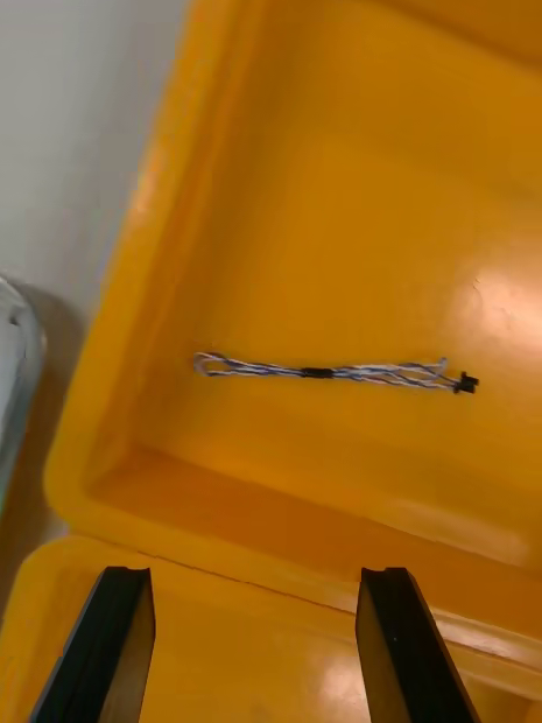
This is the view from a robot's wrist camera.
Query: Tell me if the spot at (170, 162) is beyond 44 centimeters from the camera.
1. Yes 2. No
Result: 2.
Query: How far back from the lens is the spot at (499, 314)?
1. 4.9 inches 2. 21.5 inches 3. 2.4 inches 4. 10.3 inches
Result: 4.
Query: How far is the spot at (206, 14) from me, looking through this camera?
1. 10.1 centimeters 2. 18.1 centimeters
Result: 2.
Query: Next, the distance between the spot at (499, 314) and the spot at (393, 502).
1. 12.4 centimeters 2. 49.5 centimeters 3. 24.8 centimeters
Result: 1.
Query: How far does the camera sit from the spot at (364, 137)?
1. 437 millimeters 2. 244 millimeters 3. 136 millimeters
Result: 2.
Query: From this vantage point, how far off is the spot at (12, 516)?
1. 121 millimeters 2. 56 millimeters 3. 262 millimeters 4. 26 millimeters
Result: 3.
